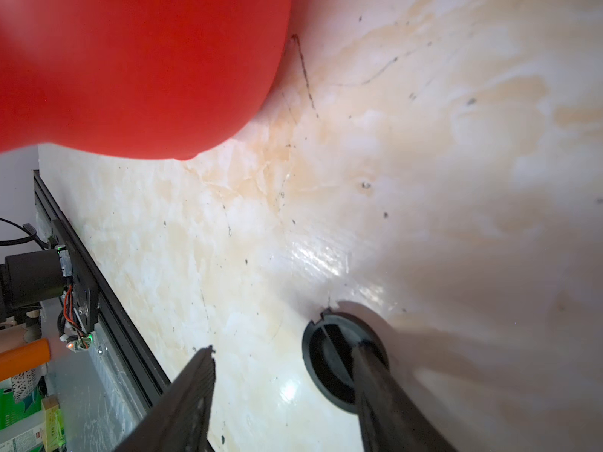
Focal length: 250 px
What's the camera depth reading for the spot at <211, 371>? A rough figure will do. Use a full sentence. The spot at <211, 371> appears at a camera distance of 4 inches.
Check: the table at <438, 156> nearer than 2 inches to camera? Nope.
between the black plug at <333, 360> and the spot at <406, 101> which is further from camera
Use a full sentence. Given the black plug at <333, 360> and the spot at <406, 101>, the farther one from the lens is the black plug at <333, 360>.
Distance to the spot at <315, 411> exceeds distance to the spot at <407, 300> by how much? A rough figure will do. Use a full sentence. From the camera, the spot at <315, 411> is more distant than the spot at <407, 300> by 1 inch.
Report the point-to-point distance between the black plug at <333, 360> and the spot at <501, 386>. A rough figure will do. Use a full sentence. The straight-line distance between the black plug at <333, 360> and the spot at <501, 386> is 2 inches.
camera to the spot at <433, 68> distance pls
A rough figure will do. Use a full sentence. The scene depth at the spot at <433, 68> is 3 inches.
Any idea how far the table at <438, 156> is from the spot at <315, 411>? A rough figure will do. Use a full sentence. The direct distance between the table at <438, 156> and the spot at <315, 411> works out to 4 inches.
